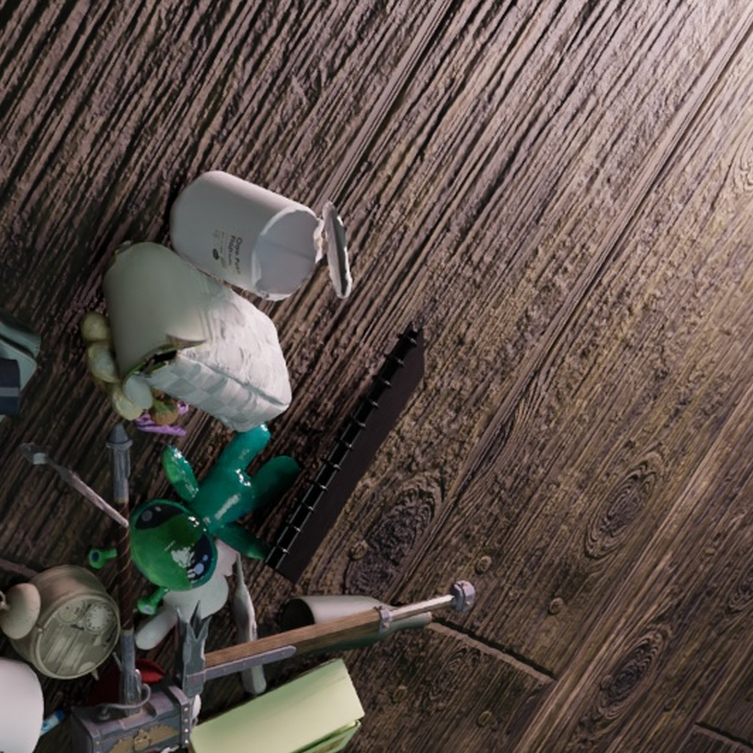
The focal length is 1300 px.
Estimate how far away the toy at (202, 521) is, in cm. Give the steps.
Edges: (267, 428), (140, 613)
Real span ~ 19.2 cm
Apparent span = sqrt((267 - 140)**2 + (613 - 428)**2) = 224 px
Distance = focal length * real span / apparent span = 1300 * 19.2 / 224 = 111.4 cm
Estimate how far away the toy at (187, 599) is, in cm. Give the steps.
Edges: (236, 551), (141, 650)
Real span ~ 12.3 cm
Apparent span = sqrt((236 - 141)**2 + (650 - 551)**2) = 137 px
Distance = focal length * real span / apparent span = 1300 * 12.3 / 137 = 116.7 cm
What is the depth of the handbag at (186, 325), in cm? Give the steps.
Edges: (102, 291), (291, 387)
Real span ~ 16.4 cm
Apparent span = sqrt((291 - 102)**2 + (387 - 291)**2) = 212 px
Distance = focal length * real span / apparent span = 1300 * 16.4 / 212 = 100.6 cm
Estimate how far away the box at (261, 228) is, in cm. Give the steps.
Edges: (169, 219), (351, 271)
Real span ~ 14.3 cm
Apparent span = sqrt((351 - 169)**2 + (271 - 219)**2) = 189 px
Distance = focal length * real span / apparent span = 1300 * 14.3 / 189 = 98.4 cm
